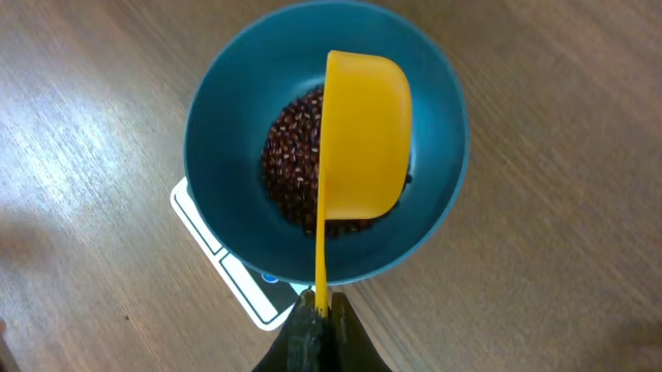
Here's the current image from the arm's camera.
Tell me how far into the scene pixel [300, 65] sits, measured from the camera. About 0.246 meters.
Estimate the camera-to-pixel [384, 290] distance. About 0.276 meters.
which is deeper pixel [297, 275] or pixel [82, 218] Pixel [82, 218].
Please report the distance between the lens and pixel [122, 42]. About 0.353 meters.
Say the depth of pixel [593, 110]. About 0.265 meters.
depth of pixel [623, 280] About 0.247 meters.
